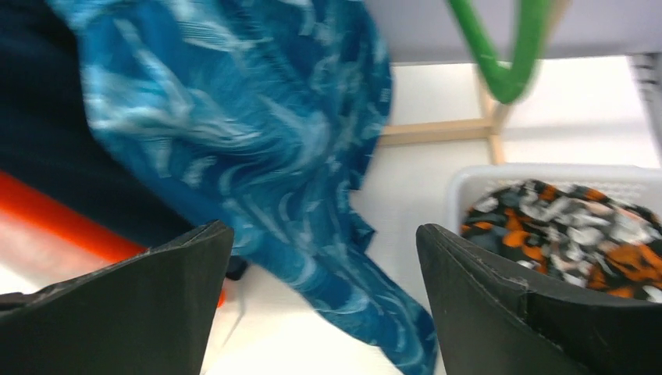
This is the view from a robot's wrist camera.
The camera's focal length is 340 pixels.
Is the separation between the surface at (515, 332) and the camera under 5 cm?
No

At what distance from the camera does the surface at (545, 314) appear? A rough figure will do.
6 cm

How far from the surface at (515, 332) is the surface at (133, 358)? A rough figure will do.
8 cm

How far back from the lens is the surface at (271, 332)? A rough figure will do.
47 cm

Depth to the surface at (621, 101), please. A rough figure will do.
51 cm

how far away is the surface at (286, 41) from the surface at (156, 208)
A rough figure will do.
15 cm

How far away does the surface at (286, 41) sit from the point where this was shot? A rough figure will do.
23 cm

